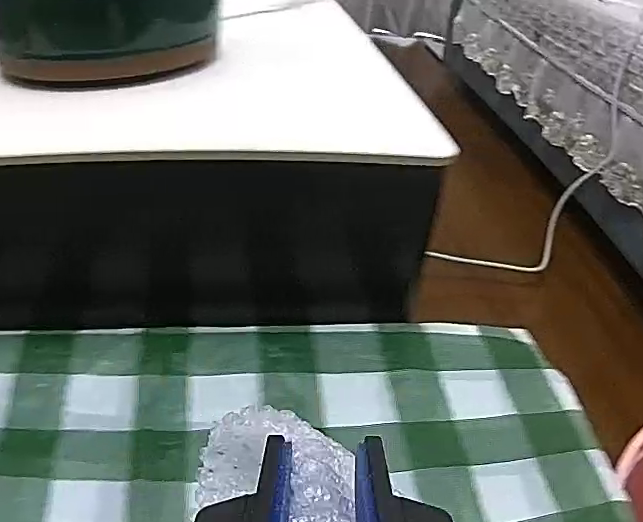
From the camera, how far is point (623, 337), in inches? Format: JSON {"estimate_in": 32.5}
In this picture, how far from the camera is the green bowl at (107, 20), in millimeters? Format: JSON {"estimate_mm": 290}
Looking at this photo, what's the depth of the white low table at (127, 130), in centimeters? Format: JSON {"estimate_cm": 26.3}
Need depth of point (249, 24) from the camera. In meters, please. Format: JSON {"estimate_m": 0.445}
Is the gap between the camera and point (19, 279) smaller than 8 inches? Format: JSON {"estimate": false}
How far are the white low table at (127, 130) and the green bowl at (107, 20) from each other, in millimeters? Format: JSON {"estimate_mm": 76}
